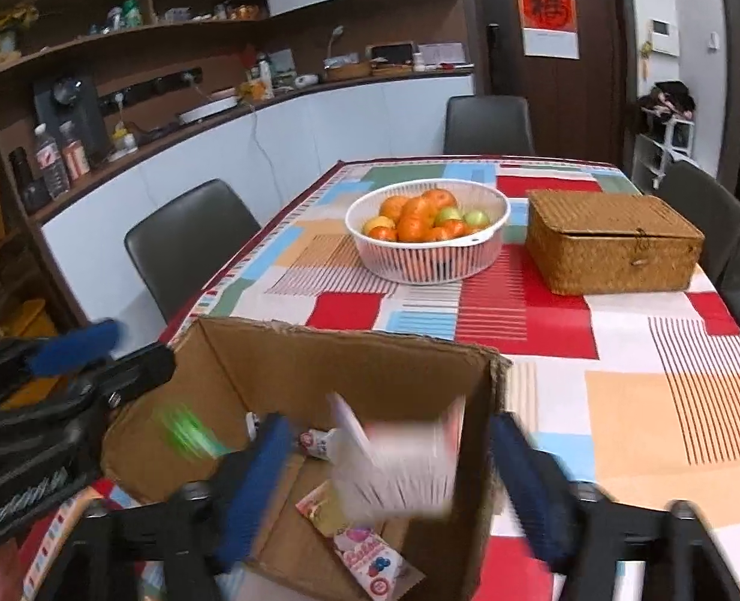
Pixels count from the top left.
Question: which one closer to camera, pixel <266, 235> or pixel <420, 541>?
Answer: Pixel <420, 541>

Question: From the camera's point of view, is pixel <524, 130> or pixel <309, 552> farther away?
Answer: Pixel <524, 130>

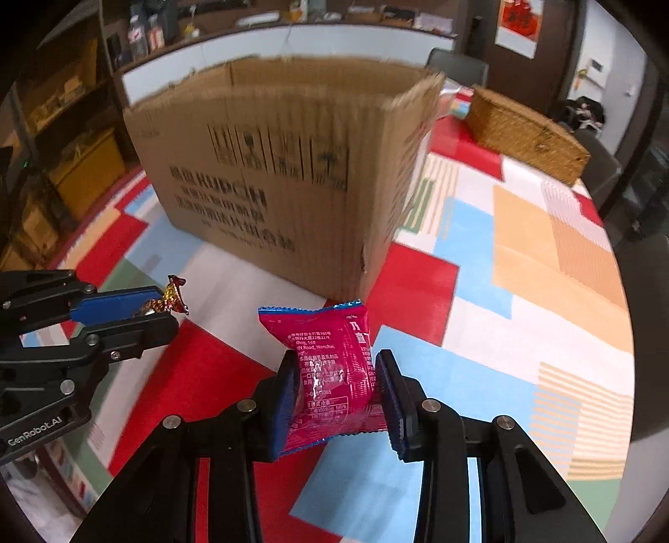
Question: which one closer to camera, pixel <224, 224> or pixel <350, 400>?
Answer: Pixel <350, 400>

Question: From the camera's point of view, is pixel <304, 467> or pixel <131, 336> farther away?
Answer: Pixel <304, 467>

